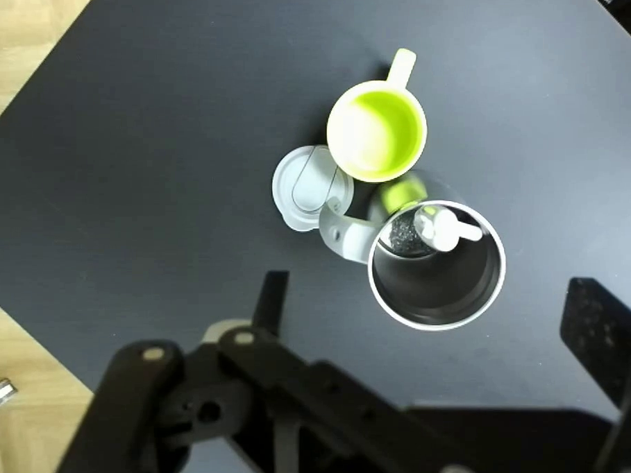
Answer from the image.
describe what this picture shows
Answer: A top-down view past a black gripper of a dark tabletop with a yellow-green mug, a pale lid and a larger open cup clustered together.
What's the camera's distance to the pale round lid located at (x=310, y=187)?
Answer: 53.6 cm
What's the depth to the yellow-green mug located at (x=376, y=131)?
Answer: 51.4 cm
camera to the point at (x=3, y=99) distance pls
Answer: 135.9 cm
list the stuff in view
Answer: A yellow-green mug, a pale round lid, a large cup with a handle and a small white-topped item in it, a dark table, wood flooring and black gripper parts.
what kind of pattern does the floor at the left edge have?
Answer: light wood grain
